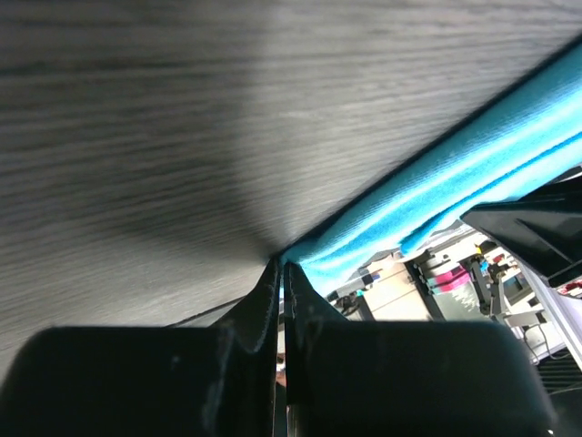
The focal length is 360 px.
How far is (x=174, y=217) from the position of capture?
65mm

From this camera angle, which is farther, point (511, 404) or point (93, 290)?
point (93, 290)

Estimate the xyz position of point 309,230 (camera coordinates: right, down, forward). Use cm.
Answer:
(0.6, 0.4, 12.6)

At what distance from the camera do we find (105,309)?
107mm

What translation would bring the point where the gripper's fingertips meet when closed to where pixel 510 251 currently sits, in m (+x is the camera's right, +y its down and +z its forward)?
(0.168, 0.005, 0.118)

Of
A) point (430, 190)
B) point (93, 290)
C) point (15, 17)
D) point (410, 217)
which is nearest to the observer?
point (15, 17)

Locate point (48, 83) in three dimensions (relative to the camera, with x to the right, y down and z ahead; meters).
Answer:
(-0.020, -0.011, 0.029)

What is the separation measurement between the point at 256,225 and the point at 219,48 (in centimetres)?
6.2

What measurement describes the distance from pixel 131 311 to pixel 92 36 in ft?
0.383

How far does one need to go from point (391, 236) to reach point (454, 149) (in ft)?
0.231

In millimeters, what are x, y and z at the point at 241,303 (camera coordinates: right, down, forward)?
(-13, 22, 95)

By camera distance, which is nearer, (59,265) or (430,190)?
(59,265)

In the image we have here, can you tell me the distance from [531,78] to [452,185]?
58 mm

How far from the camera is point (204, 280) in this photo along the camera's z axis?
0.424ft

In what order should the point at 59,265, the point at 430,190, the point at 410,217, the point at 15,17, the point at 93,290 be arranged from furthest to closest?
1. the point at 410,217
2. the point at 430,190
3. the point at 93,290
4. the point at 59,265
5. the point at 15,17

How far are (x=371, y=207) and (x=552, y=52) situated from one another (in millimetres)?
58

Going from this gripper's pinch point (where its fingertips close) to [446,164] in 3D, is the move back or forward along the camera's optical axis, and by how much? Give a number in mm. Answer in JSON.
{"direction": "back", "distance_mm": 53}

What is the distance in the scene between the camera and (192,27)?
3.0 cm

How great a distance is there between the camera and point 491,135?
0.287ft

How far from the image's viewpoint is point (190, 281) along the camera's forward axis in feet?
0.397

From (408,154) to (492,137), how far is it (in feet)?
0.067

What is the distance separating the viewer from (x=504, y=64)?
0.211 ft

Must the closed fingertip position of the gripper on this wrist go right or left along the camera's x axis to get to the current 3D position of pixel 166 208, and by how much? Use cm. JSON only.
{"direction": "left", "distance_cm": 1.8}

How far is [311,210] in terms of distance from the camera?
0.102 m

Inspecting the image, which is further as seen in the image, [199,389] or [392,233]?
[392,233]

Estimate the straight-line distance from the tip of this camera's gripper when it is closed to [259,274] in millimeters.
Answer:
28

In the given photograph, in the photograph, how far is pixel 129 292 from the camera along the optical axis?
0.327ft
